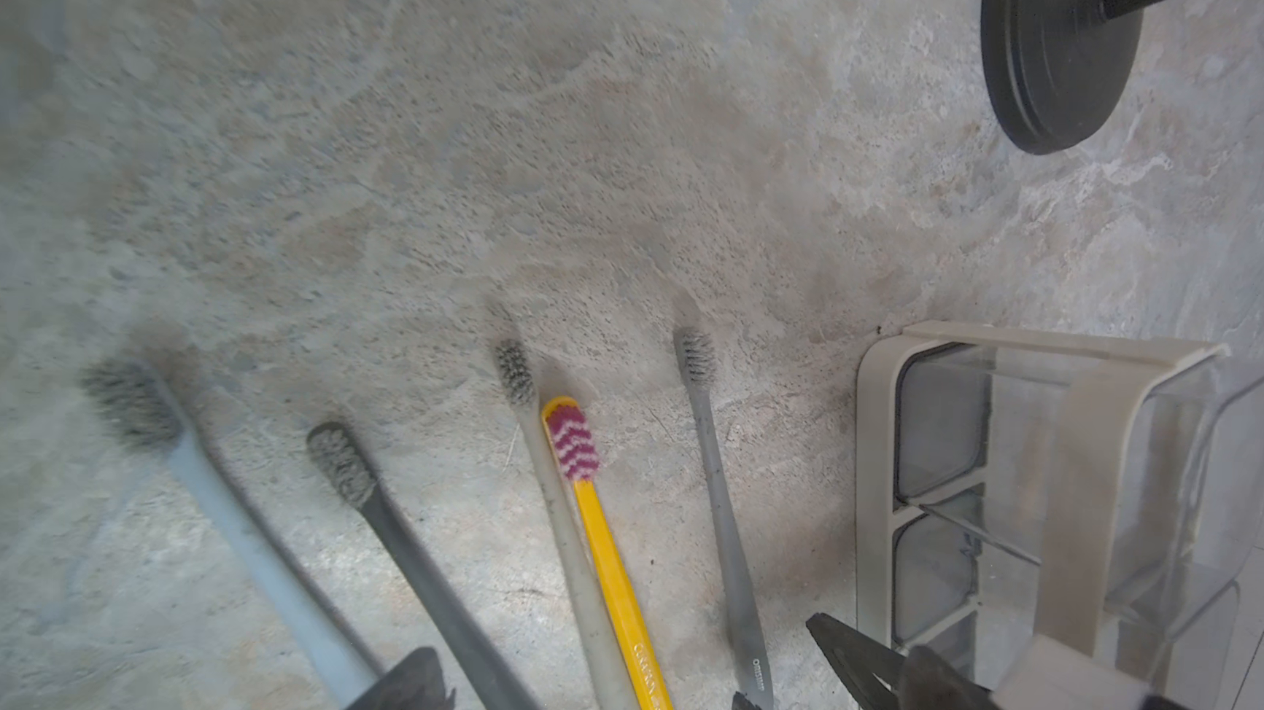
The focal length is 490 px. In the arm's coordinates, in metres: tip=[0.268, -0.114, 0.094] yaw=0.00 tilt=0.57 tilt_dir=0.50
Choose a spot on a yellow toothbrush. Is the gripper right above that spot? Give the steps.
Yellow toothbrush: pixel (566, 425)
Spot straight below the gripper: (562, 507)
Offset right in the image ≈ -0.001 m
Offset up in the image ≈ 0.029 m
Image right, in the arm's axes = (cos(yaw), sin(yaw)) = (cos(0.00), sin(0.00)) = (1.000, 0.000)
Image up, in the arm's axes = (-sin(yaw), cos(yaw)) = (0.000, 1.000)
Move = offset right × image right + offset up × image up = -0.001 × (1.000, 0.000) + 0.029 × (0.000, 1.000) = (-0.001, 0.029) m
New position = tip + move = (0.268, -0.114) + (-0.001, 0.029) = (0.267, -0.085) m
Distance to move = √((-0.001)² + 0.029²) = 0.029 m
Lined up (within 0.02 m)? 0.029 ≥ 0.02, so no
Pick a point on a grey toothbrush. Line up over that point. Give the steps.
Grey toothbrush: pixel (692, 342)
Spot straight below the gripper: (562, 507)
Offset right in the image ≈ 0.052 m
Offset up in the image ≈ 0.047 m
Image right, in the arm's axes = (cos(yaw), sin(yaw)) = (cos(0.00), sin(0.00)) = (1.000, 0.000)
Image up, in the arm's axes = (-sin(yaw), cos(yaw)) = (0.000, 1.000)
Move = offset right × image right + offset up × image up = 0.052 × (1.000, 0.000) + 0.047 × (0.000, 1.000) = (0.052, 0.047) m
New position = tip + move = (0.268, -0.114) + (0.052, 0.047) = (0.320, -0.067) m
Distance to move = √(0.052² + 0.047²) = 0.070 m
Lined up before moving (within 0.02 m)? 0.070 ≥ 0.02, so no
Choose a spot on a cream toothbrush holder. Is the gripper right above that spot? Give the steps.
Cream toothbrush holder: pixel (1067, 464)
Spot straight below the gripper: (562, 507)
Offset right in the image ≈ 0.136 m
Offset up in the image ≈ 0.015 m
Image right, in the arm's axes = (cos(yaw), sin(yaw)) = (cos(0.00), sin(0.00)) = (1.000, 0.000)
Image up, in the arm's axes = (-sin(yaw), cos(yaw)) = (0.000, 1.000)
Move = offset right × image right + offset up × image up = 0.136 × (1.000, 0.000) + 0.015 × (0.000, 1.000) = (0.136, 0.015) m
New position = tip + move = (0.268, -0.114) + (0.136, 0.015) = (0.404, -0.099) m
Distance to move = √(0.136² + 0.015²) = 0.137 m
Lined up (within 0.02 m)? 0.137 ≥ 0.02, so no
